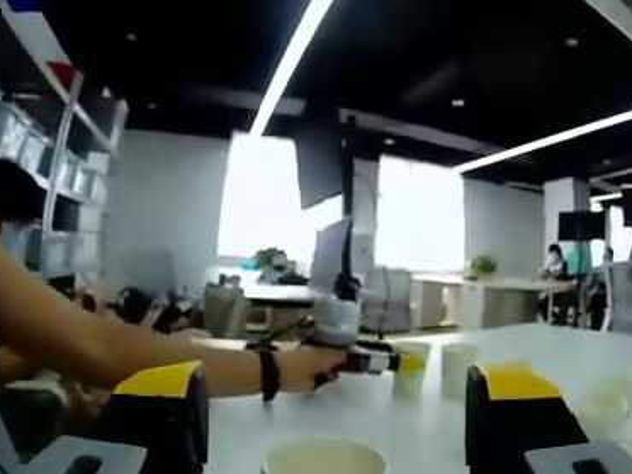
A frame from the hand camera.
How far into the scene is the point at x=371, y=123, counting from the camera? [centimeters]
450.6 centimeters.
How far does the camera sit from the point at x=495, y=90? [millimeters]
3273 millimeters.
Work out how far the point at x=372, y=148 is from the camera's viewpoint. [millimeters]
5617 millimeters.
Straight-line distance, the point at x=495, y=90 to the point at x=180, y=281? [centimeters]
467.6 centimeters.
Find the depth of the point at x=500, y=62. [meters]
2.704 meters.
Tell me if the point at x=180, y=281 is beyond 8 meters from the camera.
No.
